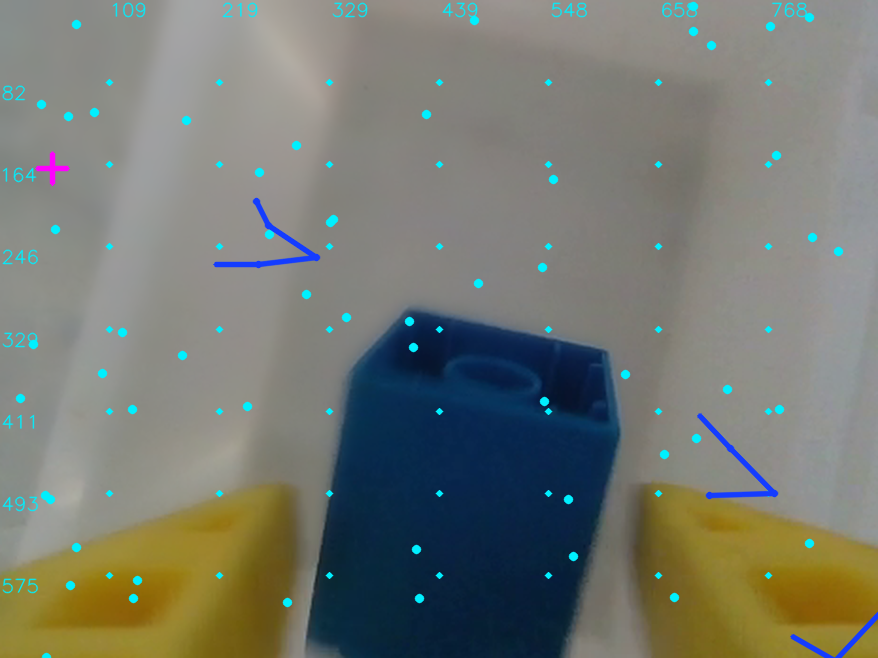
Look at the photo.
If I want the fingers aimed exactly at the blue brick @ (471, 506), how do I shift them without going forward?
right 0.001 m; up 0.008 m
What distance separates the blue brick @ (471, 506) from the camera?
about 0.086 m
